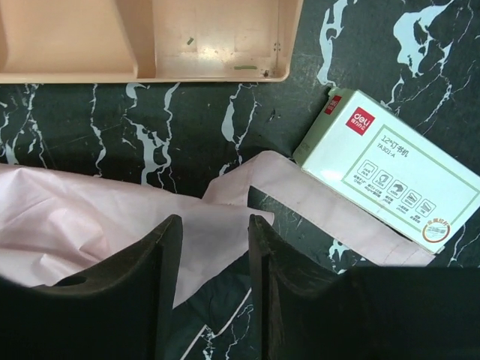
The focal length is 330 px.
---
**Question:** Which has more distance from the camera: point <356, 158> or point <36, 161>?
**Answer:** point <36, 161>

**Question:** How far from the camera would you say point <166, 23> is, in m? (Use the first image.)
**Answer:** 0.203

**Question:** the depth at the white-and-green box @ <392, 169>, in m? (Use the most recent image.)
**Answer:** 0.200

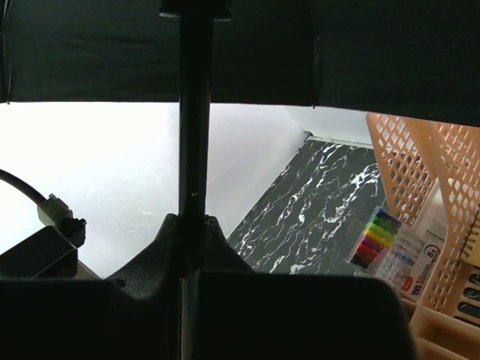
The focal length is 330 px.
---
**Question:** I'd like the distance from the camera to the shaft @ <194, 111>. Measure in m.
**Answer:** 0.106

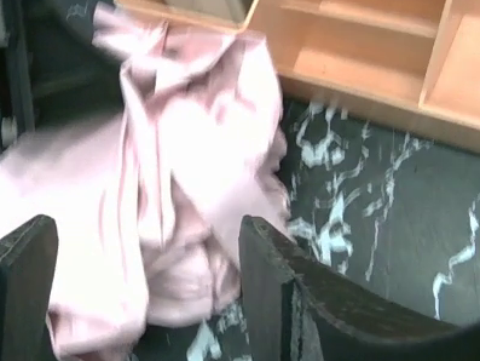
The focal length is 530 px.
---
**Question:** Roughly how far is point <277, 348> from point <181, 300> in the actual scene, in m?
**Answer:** 0.163

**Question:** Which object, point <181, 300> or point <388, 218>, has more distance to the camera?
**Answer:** point <388, 218>

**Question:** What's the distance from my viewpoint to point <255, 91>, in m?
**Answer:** 0.264

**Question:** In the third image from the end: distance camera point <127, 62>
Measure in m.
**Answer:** 0.188

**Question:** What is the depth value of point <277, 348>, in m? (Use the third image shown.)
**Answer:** 0.100

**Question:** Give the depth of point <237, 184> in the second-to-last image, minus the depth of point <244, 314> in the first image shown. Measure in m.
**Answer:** 0.700

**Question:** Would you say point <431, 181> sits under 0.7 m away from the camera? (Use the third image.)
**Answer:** Yes.

